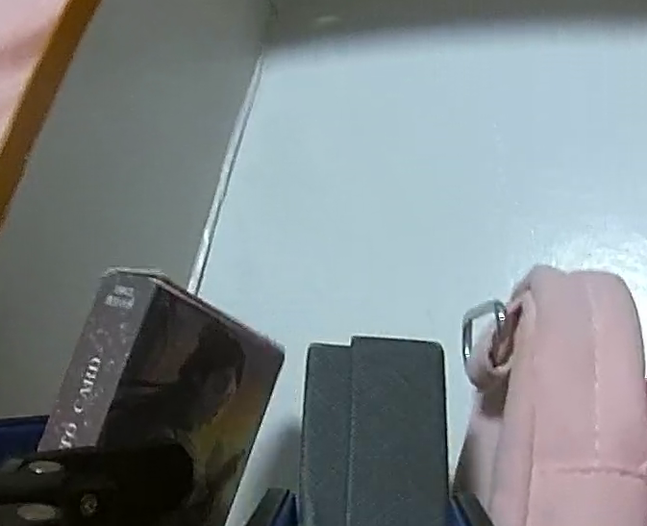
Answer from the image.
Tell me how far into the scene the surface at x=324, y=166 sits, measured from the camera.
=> roughly 306 millimeters
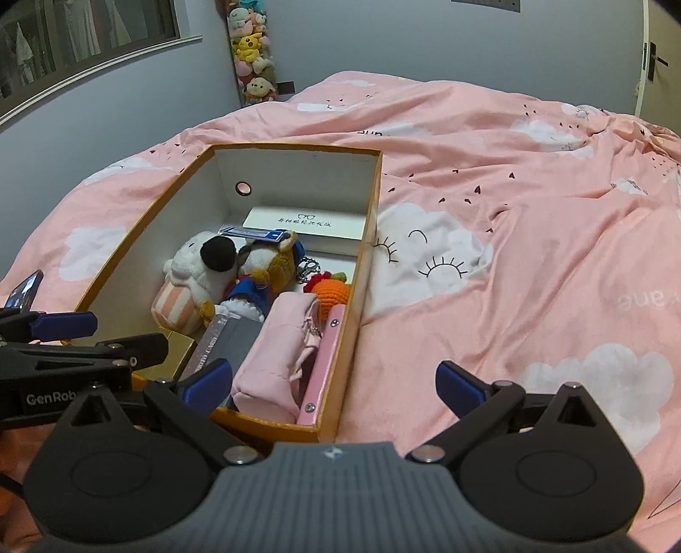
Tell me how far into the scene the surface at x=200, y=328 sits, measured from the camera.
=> roughly 298 millimeters
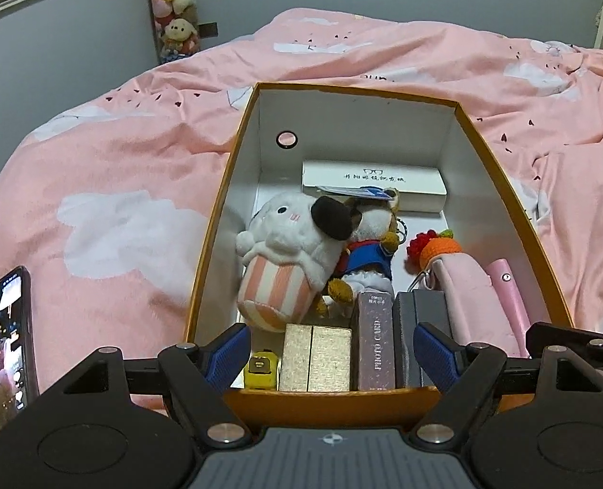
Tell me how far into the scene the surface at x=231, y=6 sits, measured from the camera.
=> roughly 1749 millimeters
